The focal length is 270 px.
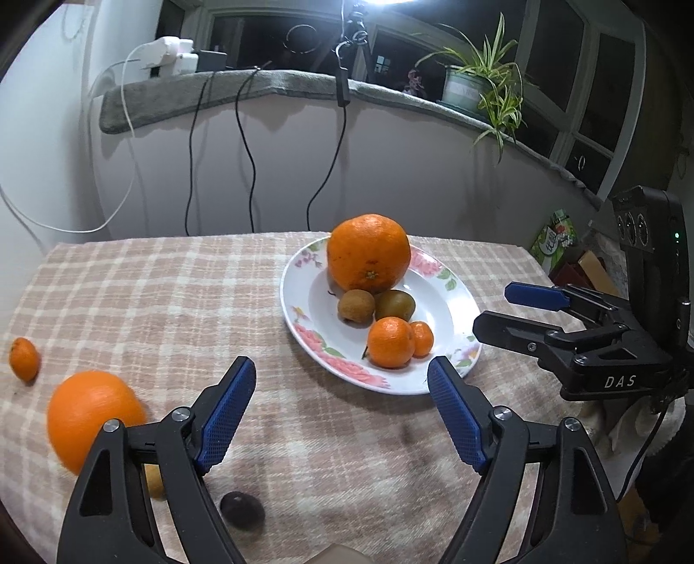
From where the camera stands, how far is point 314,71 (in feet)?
1.23

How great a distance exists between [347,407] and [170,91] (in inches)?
18.80

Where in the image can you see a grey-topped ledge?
(277,88)

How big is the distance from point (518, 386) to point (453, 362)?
9.8 cm

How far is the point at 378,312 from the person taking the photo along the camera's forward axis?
0.22 metres

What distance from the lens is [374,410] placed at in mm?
177

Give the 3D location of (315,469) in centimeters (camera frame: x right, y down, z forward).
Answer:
(-1.6, 11.2, 13.7)

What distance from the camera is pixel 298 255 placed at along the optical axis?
234 millimetres

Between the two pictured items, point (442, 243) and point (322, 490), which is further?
point (442, 243)

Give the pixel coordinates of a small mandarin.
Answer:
(24,359)

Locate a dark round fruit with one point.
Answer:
(242, 510)

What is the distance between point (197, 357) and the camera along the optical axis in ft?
0.58

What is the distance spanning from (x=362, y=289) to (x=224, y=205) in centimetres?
35.2

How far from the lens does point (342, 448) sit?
0.498ft

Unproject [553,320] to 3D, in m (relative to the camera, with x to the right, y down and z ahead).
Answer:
(0.306, 0.045, 0.296)

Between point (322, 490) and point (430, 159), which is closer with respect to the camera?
point (322, 490)

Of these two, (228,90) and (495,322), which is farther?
(228,90)

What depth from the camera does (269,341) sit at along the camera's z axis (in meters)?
0.20

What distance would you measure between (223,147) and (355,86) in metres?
0.23

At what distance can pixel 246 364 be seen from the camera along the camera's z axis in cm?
10.7

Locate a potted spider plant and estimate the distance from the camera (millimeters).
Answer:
(482, 82), 384 millimeters
